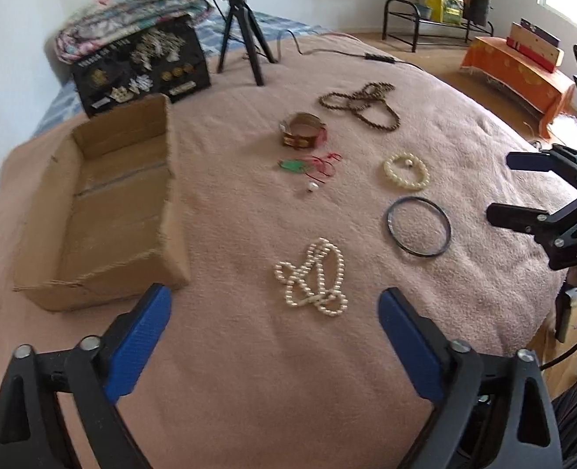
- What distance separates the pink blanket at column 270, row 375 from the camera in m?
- 0.17m
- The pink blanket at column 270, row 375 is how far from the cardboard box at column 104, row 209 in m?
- 0.25m
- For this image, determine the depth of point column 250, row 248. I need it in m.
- 0.23m
